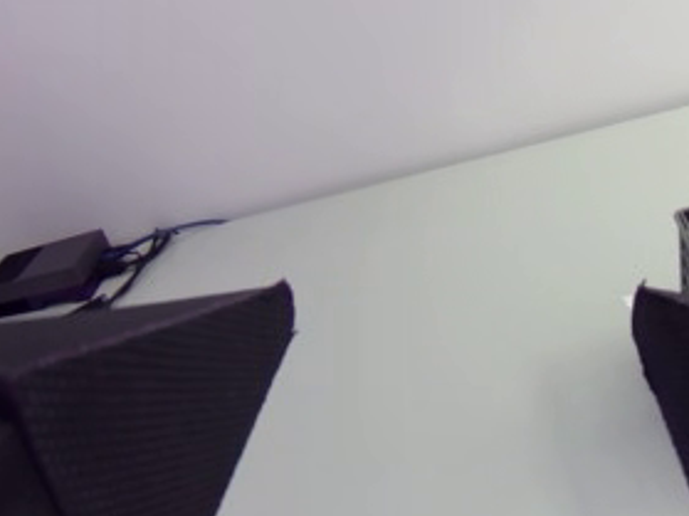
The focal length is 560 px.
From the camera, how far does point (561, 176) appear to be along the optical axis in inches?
25.66

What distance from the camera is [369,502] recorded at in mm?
371

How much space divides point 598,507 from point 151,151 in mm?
743

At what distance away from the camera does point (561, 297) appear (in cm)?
47.5

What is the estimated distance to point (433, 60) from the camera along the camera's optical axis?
0.709 metres

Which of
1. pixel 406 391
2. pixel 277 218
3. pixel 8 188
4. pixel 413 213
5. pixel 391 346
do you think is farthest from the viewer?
pixel 8 188

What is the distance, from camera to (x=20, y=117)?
79.1 centimetres

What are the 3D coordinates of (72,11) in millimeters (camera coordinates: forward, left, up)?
(699, 419, 331)

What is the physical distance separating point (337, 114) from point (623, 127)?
41.1 centimetres

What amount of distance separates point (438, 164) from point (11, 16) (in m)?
0.711

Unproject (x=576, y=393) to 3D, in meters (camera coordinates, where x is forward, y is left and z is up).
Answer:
(0.382, -0.165, -0.106)

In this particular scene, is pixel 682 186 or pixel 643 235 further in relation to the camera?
pixel 682 186

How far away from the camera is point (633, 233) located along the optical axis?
1.674ft

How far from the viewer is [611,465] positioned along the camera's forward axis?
322 millimetres

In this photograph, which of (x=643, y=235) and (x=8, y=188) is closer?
(x=643, y=235)

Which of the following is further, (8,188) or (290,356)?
(8,188)

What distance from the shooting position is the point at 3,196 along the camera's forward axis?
0.873 meters

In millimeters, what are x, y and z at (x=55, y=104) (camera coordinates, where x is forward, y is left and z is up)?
(777, 466, 212)

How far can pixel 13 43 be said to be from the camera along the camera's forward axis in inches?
28.63

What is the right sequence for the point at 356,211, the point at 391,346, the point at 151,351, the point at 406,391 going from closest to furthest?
the point at 151,351, the point at 406,391, the point at 391,346, the point at 356,211

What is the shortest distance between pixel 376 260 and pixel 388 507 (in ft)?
1.050

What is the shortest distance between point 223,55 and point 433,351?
0.495 metres

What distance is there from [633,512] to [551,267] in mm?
275
